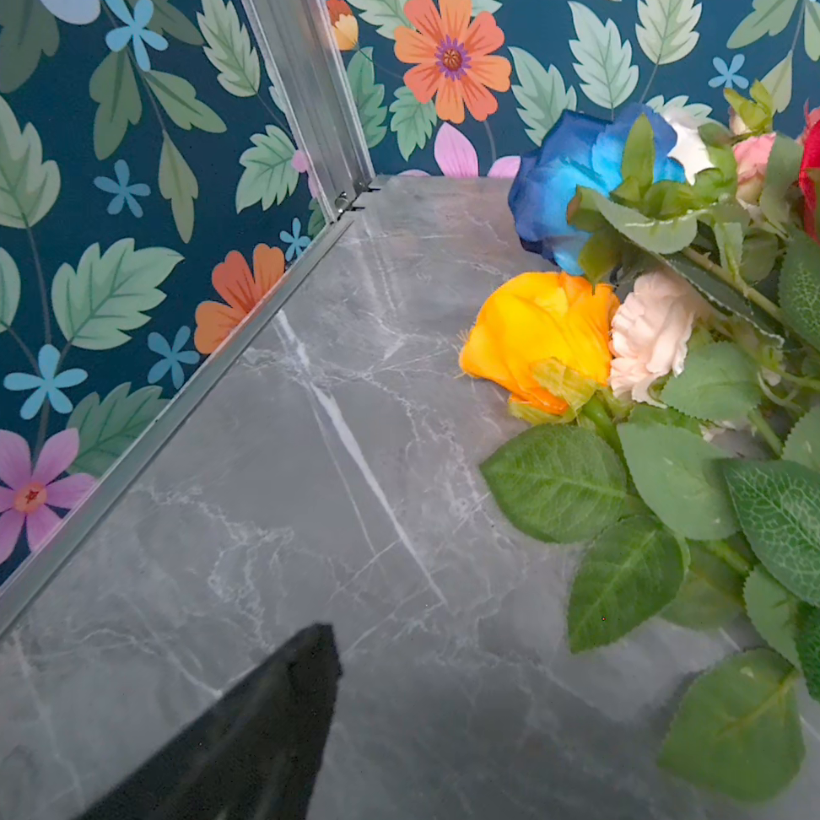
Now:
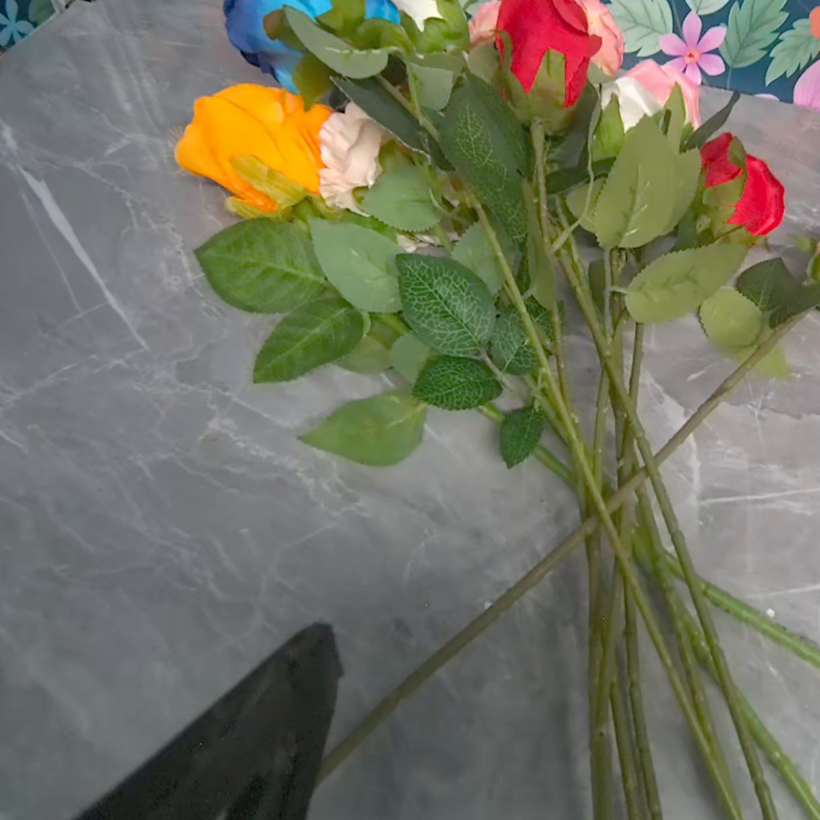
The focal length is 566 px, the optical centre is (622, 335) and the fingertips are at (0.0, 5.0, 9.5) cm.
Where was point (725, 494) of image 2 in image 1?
out of view
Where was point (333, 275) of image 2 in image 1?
[648, 493]
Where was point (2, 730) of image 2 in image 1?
out of view
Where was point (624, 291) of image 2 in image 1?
out of view
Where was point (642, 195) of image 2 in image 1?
out of view
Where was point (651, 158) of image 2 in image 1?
out of view
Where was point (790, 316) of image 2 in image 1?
out of view
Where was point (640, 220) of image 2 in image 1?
out of view
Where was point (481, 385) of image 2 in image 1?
out of view
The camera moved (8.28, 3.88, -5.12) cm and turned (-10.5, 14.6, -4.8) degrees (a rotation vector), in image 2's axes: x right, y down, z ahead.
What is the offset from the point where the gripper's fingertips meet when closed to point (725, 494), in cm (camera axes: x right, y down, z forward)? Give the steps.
In image 1: out of view, so can't triangulate
Estimated depth: about 25.0 cm
Right of the camera: about 4.6 cm
Down from the camera: about 6.6 cm
From the fingertips = (right, down, depth) - fingertips = (4.6, 6.6, 25.0) - (0.0, 5.0, 9.5) = (4.6, 1.6, 15.5) cm
Is that point where the fingertips would close? no
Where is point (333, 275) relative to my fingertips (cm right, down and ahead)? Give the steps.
In image 1: (648, 493)
Lens distortion: small
Without the rotation = (648, 493) rotated by (10.5, -14.6, 4.8) degrees = (494, 383)
Parallax in x = 494 - 333 = 161 px
Pixels from centre = 494 - 622 = -128 px
Depth = (focal length * move right - pixels from centre * move ahead) / parallax = (566 * 8.28 - (-128) * (-5.12)) / 161 = (4686.48 - 655.36) / 161 = 4031.12 / 161 = 25.0 cm
Right of the camera: about -12.7 cm
Down from the camera: about -2.5 cm
From the fingertips = (right, down, depth) - fingertips = (-12.7, -2.5, 25.0) - (0.0, 5.0, 9.5) = (-12.7, -7.5, 15.5) cm
Is that point where the fingertips would close? no
